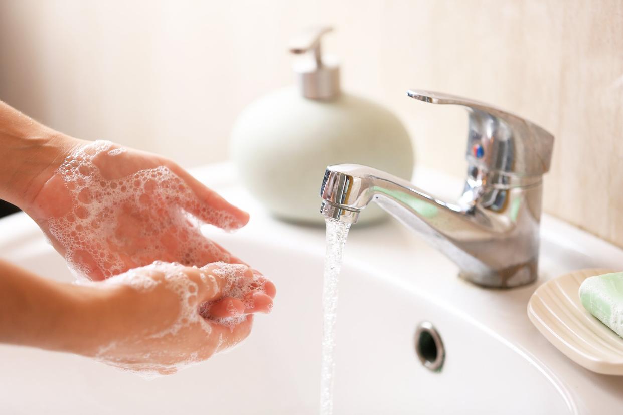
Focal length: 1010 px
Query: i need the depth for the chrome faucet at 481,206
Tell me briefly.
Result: About 631 mm from the camera.
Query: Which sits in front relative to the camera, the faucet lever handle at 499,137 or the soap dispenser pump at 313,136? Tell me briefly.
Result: The faucet lever handle is in front.
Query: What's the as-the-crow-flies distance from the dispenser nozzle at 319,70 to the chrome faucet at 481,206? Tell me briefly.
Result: It comes to 166 mm.
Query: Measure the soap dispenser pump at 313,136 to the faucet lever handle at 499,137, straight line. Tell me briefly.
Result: Just about 153 mm.
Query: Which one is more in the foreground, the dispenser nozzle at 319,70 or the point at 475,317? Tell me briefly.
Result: Closer: the point at 475,317
